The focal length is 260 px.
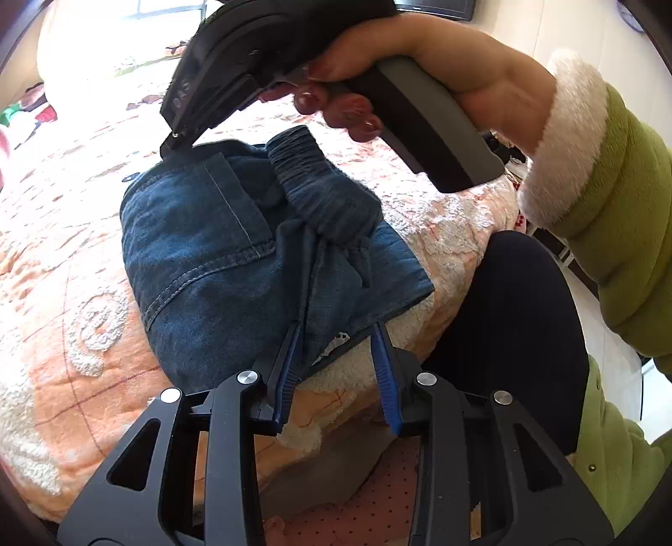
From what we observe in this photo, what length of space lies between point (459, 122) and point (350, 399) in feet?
0.577

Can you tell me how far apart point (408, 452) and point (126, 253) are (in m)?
0.438

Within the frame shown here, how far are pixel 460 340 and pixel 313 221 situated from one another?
0.724ft

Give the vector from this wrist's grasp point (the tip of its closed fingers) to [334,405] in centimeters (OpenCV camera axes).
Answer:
(0.0, 5.6, 2.4)

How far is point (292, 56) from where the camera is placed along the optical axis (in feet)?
0.250

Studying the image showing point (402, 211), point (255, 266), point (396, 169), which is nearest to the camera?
point (255, 266)

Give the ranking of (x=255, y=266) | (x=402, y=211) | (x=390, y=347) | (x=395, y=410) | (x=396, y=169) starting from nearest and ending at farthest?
(x=395, y=410)
(x=390, y=347)
(x=255, y=266)
(x=402, y=211)
(x=396, y=169)

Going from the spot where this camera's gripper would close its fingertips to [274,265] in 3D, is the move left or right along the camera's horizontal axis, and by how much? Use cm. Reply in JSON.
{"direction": "left", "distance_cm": 3.0}

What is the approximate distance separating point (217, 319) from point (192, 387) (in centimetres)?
3.6

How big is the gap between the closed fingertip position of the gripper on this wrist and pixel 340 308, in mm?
14

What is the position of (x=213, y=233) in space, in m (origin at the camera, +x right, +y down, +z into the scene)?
(-0.064, -0.018, 0.125)

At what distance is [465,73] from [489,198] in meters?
0.307

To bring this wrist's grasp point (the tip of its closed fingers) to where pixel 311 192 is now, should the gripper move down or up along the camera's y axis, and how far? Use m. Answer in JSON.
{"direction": "up", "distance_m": 0.076}

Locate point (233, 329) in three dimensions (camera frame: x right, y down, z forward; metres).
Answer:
(-0.046, 0.028, 0.108)

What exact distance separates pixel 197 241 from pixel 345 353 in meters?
0.108

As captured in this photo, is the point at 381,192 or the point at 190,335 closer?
the point at 190,335

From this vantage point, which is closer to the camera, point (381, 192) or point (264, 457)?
point (264, 457)

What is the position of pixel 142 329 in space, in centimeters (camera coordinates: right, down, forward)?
(-12.0, 3.8, 12.4)

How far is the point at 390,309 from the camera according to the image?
0.519 ft

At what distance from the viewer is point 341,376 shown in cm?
15.5

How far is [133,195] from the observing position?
139 mm

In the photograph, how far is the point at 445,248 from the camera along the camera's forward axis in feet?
0.767

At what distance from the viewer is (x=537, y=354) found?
0.565 feet

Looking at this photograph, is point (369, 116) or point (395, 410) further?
point (369, 116)

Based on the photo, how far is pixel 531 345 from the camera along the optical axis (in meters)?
0.183

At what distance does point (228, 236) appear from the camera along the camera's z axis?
0.125 m

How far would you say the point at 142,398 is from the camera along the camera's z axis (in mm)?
100
